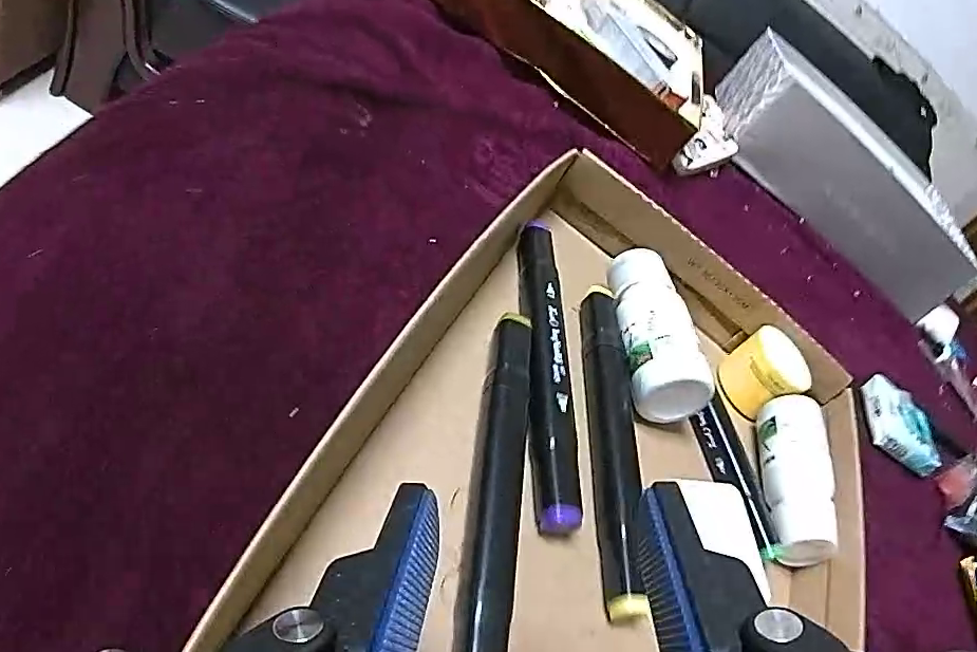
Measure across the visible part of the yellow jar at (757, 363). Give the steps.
Real size ≈ 3.2 cm
Edges: (745, 339), (774, 397)
Size in pixels = √((774 − 745)² + (397 − 339)²) = 65 px
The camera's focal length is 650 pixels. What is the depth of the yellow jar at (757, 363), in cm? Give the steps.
Depth = focal length × real size ÷ size in pixels = 650 × 3.2 ÷ 65 = 32.0 cm
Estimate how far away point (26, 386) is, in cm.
13.3
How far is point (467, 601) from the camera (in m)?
0.168
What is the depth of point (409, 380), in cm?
21.7
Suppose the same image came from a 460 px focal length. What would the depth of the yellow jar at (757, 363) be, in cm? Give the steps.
Depth = focal length × real size ÷ size in pixels = 460 × 3.2 ÷ 65 = 22.6 cm
